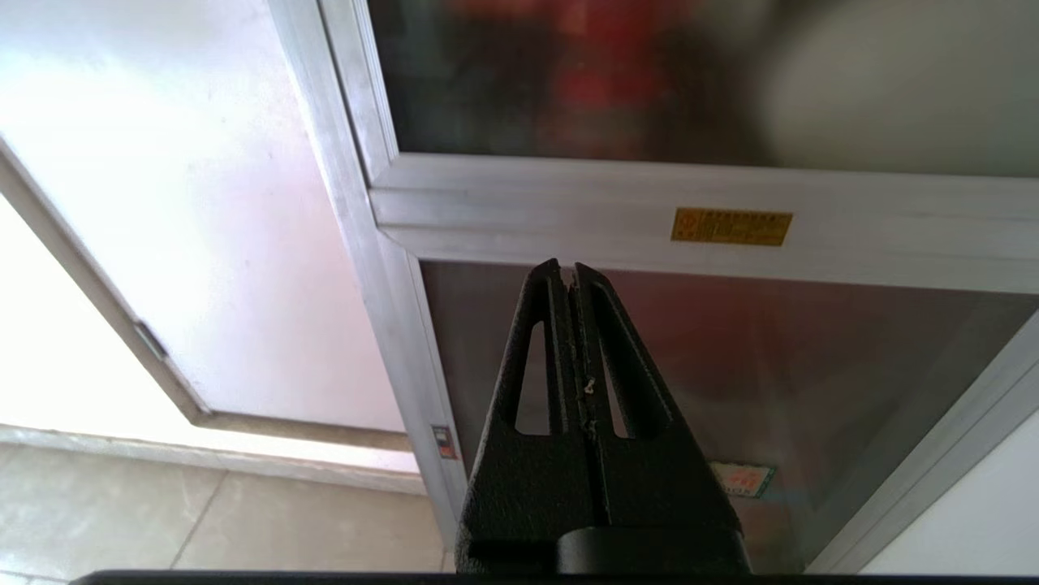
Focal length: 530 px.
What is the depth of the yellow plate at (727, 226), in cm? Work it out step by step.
Real size ~ 8.7 cm
Edges: (673, 224), (787, 229)
Apparent size = sqrt((787 - 673)**2 + (229 - 224)**2) = 114 px
Distance = focal length * real size / apparent size = 530 * 8.7 / 114 = 40.4 cm
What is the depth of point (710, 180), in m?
0.406
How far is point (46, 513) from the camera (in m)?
1.263
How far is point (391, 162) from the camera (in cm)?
44.6
